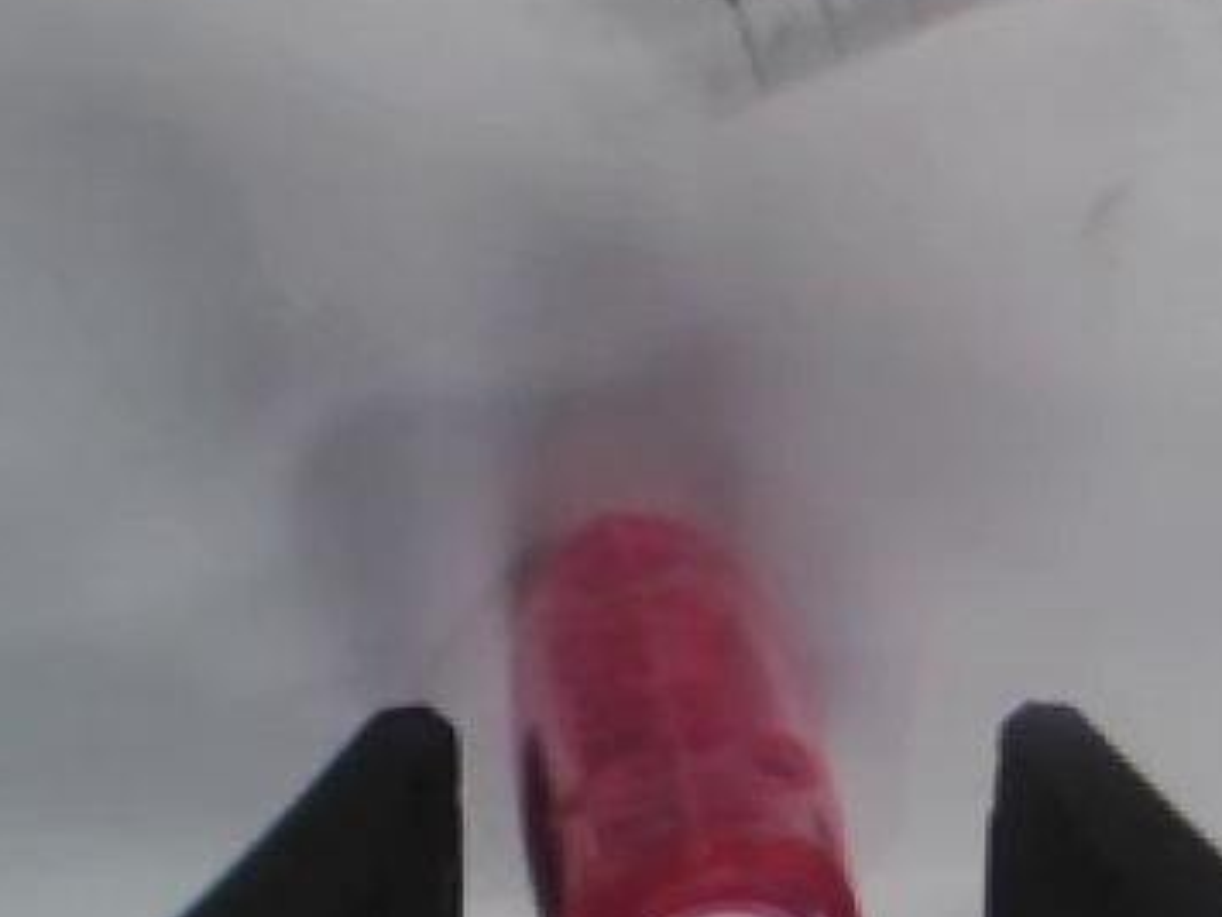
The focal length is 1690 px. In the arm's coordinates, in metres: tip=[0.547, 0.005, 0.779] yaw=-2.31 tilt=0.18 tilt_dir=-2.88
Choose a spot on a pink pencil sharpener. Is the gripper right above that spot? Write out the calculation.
Pink pencil sharpener: at (677, 819)
Spot straight below the gripper: (730, 833)
Gap right in the picture ≈ -0.006 m
Gap up in the picture ≈ 0.017 m
Picture right, in the arm's axes = (cos(yaw), sin(yaw)) = (cos(-2.31), sin(-2.31)) = (-0.674, -0.739)
Picture up, in the arm's axes = (-sin(yaw), cos(yaw)) = (0.739, -0.674)
Move = gap right × picture right + gap up × picture up = -0.006 × (-0.674, -0.739) + 0.017 × (0.739, -0.674) = (0.017, -0.007) m
Goal = tip + move = (0.547, 0.005) + (0.017, -0.007) = (0.564, -0.002) m
Distance to move = √(0.017² + (-0.007)²) = 0.018 m
Lined up (within 0.02 m)? 0.018 < 0.02, so yes
